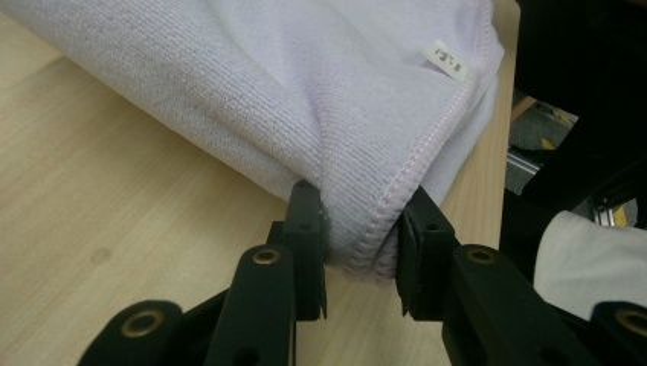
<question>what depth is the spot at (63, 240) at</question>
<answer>approx. 119 millimeters</answer>
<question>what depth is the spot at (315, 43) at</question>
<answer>approx. 142 millimeters</answer>
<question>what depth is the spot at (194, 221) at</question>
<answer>approx. 135 millimeters</answer>
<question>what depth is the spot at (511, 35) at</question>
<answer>approx. 295 millimeters</answer>
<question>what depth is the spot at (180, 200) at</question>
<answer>approx. 138 millimeters</answer>
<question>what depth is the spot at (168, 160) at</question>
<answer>approx. 146 millimeters</answer>
